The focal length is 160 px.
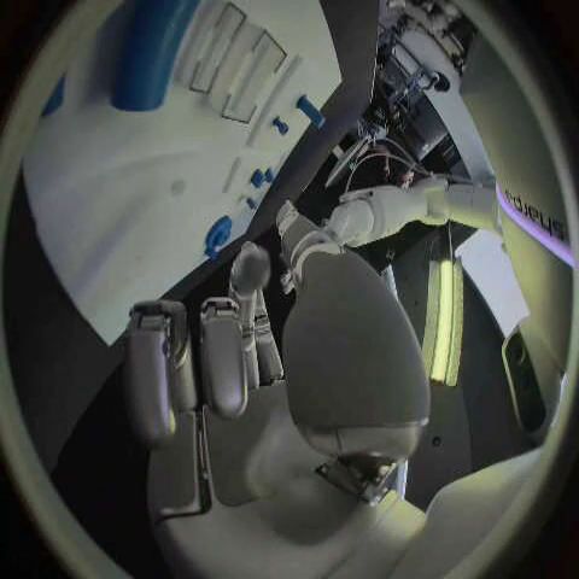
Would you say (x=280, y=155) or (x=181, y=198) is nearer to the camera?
(x=181, y=198)

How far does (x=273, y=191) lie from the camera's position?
1.315 feet

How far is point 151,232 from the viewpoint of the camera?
0.133 metres

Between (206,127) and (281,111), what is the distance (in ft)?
0.357

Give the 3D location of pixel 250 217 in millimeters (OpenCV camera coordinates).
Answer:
(-92, -151, 406)

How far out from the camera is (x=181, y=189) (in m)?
0.136

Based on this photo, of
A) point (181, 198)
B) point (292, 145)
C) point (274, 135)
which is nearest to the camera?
point (181, 198)

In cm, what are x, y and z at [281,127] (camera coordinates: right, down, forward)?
(-0.4, -16.6, 16.8)

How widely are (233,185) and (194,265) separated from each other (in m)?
0.163

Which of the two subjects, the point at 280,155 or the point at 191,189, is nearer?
the point at 191,189

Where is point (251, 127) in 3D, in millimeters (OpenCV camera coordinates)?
(-40, -153, 153)

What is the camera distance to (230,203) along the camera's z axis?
25.5cm

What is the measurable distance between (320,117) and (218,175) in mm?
147

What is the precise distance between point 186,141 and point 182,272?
0.722 ft

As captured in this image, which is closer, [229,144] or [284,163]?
[229,144]

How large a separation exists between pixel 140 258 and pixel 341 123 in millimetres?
569

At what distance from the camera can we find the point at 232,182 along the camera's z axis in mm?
210

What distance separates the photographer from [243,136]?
0.155 metres

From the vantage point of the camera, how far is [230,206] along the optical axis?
0.865 feet

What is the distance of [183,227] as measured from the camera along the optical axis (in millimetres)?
185

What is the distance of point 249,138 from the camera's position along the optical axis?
0.165 metres

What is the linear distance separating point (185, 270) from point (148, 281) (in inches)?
3.76

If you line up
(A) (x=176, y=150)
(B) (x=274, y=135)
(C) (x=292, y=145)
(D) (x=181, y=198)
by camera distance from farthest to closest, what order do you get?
(C) (x=292, y=145)
(B) (x=274, y=135)
(D) (x=181, y=198)
(A) (x=176, y=150)
